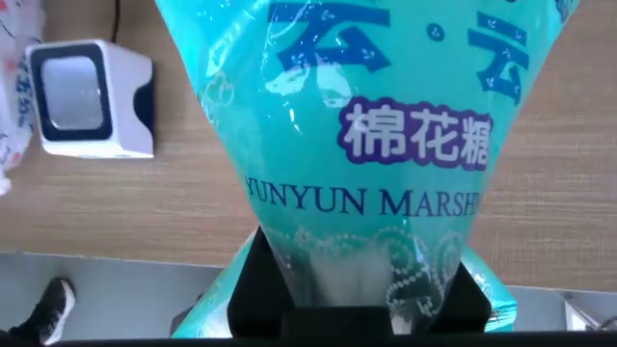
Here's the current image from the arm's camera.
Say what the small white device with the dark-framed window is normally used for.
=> Scanning barcodes or codes
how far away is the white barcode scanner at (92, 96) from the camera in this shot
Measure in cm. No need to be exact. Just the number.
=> 30
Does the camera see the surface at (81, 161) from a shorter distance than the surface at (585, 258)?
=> no
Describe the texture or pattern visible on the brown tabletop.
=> Wood grain
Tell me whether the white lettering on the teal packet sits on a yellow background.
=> No, it's on purple
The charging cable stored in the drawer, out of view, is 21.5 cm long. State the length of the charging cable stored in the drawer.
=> The charging cable in the drawer is 21.5 cm long.
